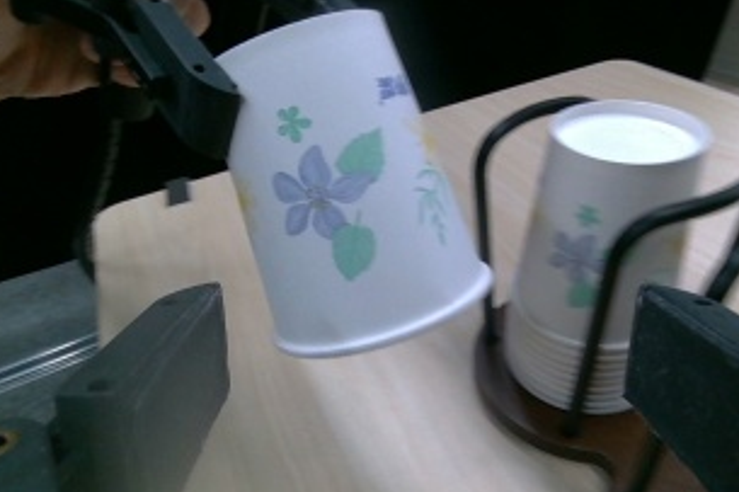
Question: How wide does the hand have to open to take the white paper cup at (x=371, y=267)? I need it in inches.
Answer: 2.2 inches.

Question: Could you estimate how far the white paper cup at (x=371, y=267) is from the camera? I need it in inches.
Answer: 5.5 inches.

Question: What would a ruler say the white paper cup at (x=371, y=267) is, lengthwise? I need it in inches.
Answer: 3.3 inches.

